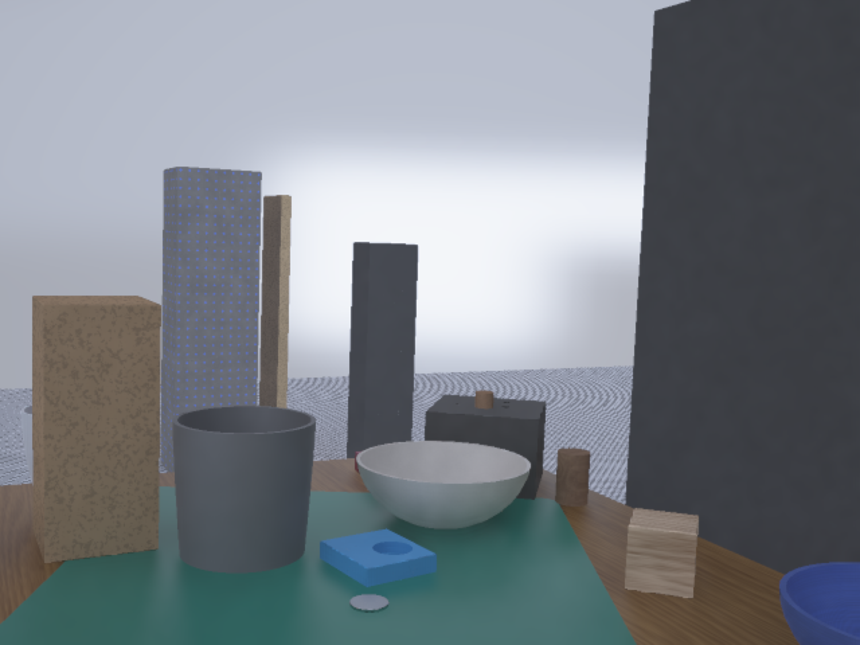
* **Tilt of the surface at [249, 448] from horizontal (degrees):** 88°
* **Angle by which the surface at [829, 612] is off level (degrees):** 53°
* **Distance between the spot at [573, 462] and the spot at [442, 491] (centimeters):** 15.5 centimeters
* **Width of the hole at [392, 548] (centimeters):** 2.7 centimeters
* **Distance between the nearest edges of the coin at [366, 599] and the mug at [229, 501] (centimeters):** 7.2 centimeters
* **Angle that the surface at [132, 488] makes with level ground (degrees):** 90°
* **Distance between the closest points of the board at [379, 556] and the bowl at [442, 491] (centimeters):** 2.5 centimeters
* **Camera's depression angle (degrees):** 6°
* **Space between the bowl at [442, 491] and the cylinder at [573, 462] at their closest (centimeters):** 4.3 centimeters
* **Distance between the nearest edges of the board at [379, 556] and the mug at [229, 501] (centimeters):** 1.2 centimeters
